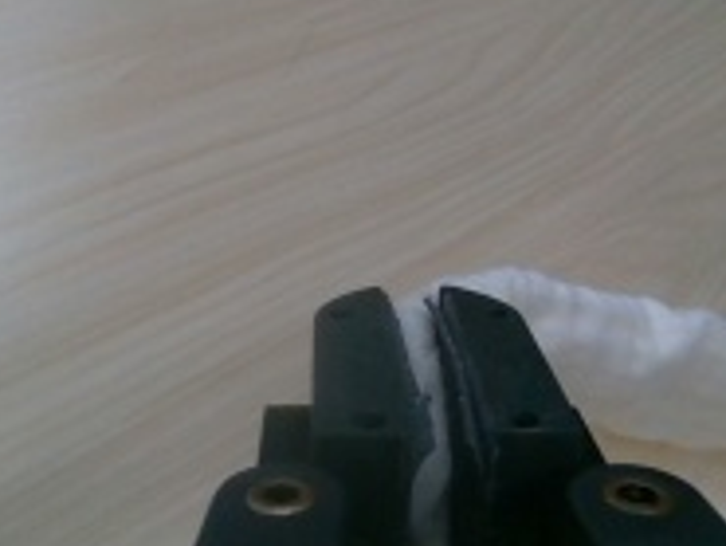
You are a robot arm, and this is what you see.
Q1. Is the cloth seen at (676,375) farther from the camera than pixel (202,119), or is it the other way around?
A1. pixel (202,119)

